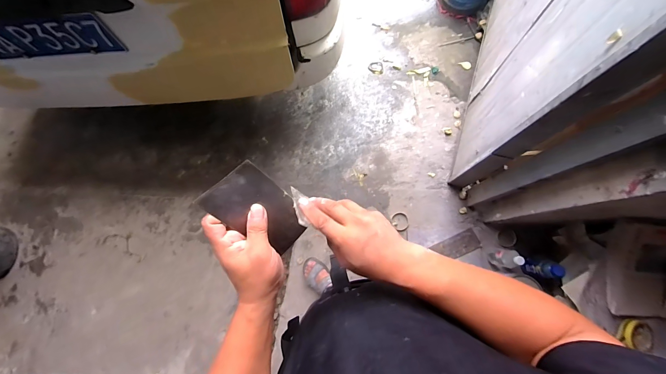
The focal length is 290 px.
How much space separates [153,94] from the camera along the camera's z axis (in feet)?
3.49

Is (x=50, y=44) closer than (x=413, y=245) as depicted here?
No

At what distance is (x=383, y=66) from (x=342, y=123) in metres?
0.48

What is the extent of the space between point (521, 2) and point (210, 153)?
4.905 feet

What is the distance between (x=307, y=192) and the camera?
136.8cm

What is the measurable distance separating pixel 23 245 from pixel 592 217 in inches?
95.44

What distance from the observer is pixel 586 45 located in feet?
2.03

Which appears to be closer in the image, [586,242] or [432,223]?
[586,242]

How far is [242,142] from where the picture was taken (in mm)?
1368

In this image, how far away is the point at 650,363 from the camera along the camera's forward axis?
259mm

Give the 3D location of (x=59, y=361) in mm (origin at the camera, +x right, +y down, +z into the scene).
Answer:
(-1199, 763, 1289)

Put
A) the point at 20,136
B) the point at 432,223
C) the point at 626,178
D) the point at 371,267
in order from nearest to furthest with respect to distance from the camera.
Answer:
the point at 371,267, the point at 626,178, the point at 432,223, the point at 20,136

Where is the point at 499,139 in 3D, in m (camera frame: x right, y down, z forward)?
(0.540, -0.155, 0.955)

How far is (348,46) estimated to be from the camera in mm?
1747

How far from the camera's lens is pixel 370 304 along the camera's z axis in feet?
1.23

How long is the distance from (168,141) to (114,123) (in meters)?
0.28

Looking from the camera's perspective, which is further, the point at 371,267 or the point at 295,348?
the point at 295,348

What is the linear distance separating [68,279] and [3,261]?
29.5 cm

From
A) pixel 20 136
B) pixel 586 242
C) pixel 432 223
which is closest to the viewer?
pixel 586 242

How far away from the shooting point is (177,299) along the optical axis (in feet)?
4.54

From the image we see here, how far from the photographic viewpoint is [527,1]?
1056 millimetres

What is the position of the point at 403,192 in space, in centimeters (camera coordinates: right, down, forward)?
(33.2, 2.6, 138.2)

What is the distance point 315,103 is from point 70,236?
1.39 meters
